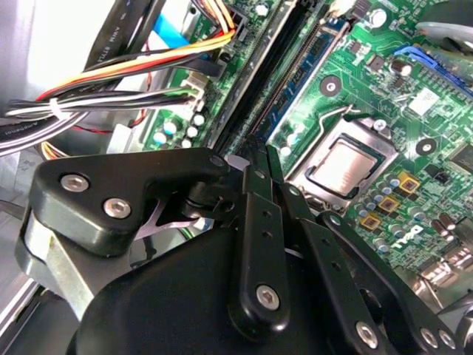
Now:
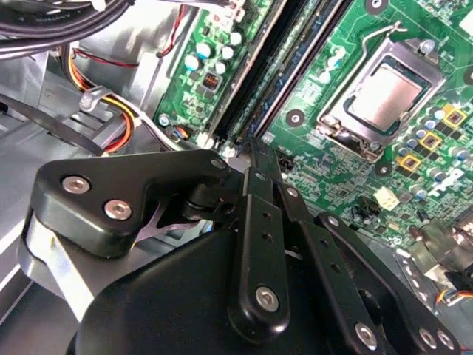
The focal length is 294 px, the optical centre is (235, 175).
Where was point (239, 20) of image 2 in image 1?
[199, 109]
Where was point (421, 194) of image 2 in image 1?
[383, 249]
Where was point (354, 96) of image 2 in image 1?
[314, 166]
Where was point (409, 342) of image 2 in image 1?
on the gripper
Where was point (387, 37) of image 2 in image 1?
[342, 117]
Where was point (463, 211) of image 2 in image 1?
[424, 261]
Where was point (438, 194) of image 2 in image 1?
[400, 246]
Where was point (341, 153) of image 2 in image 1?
hidden
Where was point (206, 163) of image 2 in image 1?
on the gripper
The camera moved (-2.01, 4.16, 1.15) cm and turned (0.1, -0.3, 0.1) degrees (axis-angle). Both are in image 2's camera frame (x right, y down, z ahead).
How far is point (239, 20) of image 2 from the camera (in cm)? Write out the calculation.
In image 1: (199, 109)
Lens distortion: small
With the camera's turn undone = (199, 109) rotated by (-0.1, 0.3, -0.1) degrees = (200, 110)
Shift in y = 110 - 20 = 90 px
Pixels from centre = 110 - 175 = -65 px
Depth = (focal length · move down - pixels from centre · move ahead) / shift = (294 · 4.16 - (-65) · 1.15) / 90 = (1223.04 - (-74.75)) / 90 = 1297.79 / 90 = 14.4 cm
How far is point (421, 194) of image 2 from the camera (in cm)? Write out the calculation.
In image 1: (383, 249)
Lens distortion: small
With the camera's turn undone = (383, 249) rotated by (-0.1, 0.3, -0.1) degrees = (385, 249)
Shift in y = 249 - 194 = 55 px
Pixels from centre = 249 - 175 = 74 px
Depth = (focal length · move down - pixels from centre · move ahead) / shift = (294 · 4.16 - 74 · 1.15) / 55 = (1223.04 - 85.1) / 55 = 1137.94 / 55 = 20.7 cm
